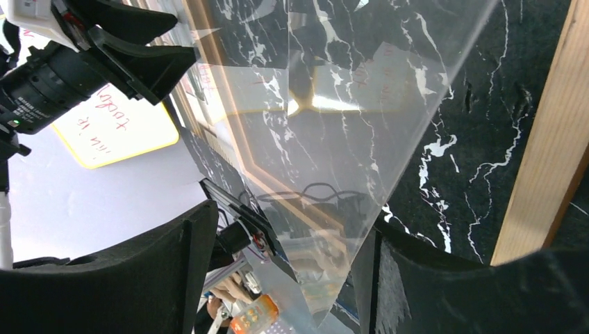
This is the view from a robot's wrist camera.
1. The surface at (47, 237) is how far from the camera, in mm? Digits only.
742
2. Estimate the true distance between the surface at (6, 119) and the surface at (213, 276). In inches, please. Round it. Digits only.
28
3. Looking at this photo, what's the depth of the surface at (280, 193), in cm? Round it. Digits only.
41
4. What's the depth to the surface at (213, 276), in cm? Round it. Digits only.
90
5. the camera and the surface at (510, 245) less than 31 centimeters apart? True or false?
True.
